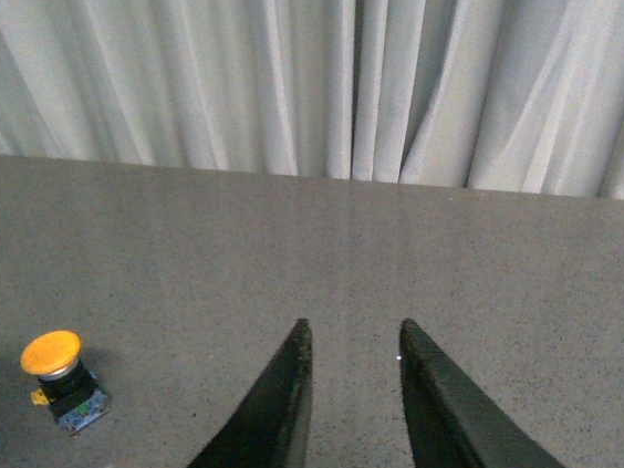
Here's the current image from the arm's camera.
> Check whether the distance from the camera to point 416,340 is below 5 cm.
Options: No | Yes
No
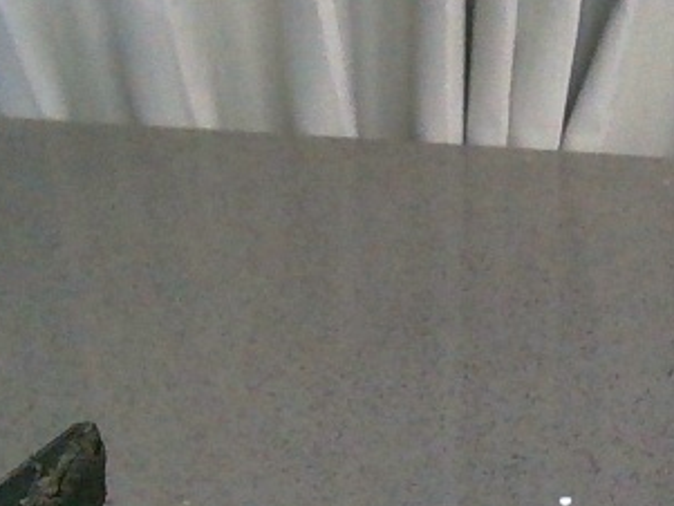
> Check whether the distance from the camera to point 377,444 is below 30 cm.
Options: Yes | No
No
